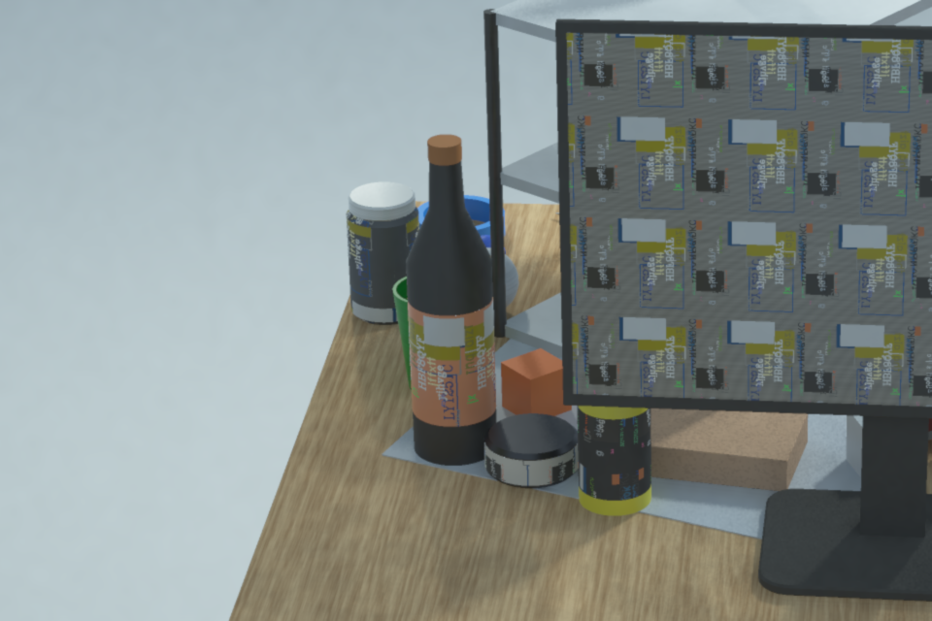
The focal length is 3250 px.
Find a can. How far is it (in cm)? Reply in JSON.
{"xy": [531, 450], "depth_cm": 286.7}
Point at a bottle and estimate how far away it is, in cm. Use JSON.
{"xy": [615, 459], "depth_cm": 280.3}
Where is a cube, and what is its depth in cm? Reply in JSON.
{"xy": [533, 384], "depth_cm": 297.1}
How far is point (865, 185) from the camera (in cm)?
261.3
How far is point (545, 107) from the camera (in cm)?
600.0
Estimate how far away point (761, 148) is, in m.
2.612
